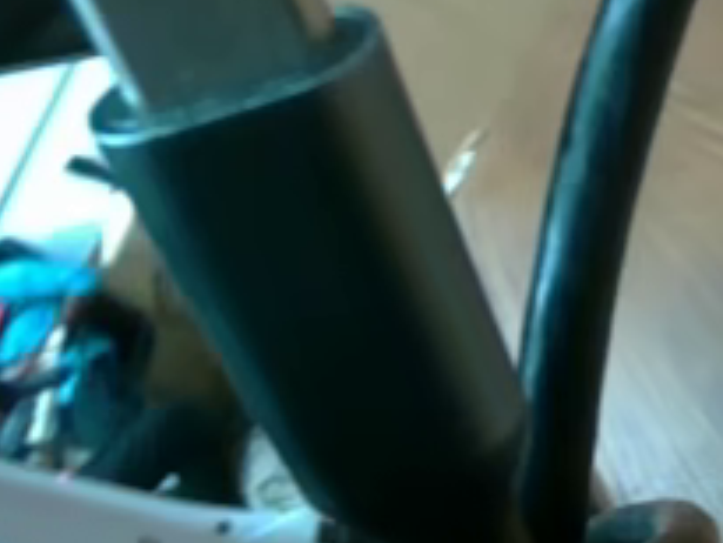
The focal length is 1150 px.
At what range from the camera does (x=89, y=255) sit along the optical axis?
3825 mm

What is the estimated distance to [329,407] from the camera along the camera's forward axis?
76mm

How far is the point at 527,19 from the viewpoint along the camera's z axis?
971 millimetres

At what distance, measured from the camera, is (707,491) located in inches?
20.89

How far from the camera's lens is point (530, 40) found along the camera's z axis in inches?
38.40

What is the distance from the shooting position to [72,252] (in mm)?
3834

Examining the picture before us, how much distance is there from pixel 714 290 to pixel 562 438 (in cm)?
52.9

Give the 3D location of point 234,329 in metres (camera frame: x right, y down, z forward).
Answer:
(-0.007, 0.003, 0.074)

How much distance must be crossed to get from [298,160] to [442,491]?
2.5 centimetres

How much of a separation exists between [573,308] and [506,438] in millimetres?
11

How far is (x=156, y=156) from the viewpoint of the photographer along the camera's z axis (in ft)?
0.225

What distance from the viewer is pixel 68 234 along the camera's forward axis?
3.828 m

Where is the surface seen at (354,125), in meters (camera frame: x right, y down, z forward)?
(0.000, -0.009, 0.069)

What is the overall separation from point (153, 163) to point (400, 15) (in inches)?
35.55

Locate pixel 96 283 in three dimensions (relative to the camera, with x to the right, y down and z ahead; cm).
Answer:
(-76.5, 2.9, 369.8)

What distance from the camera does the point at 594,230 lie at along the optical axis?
0.081 meters
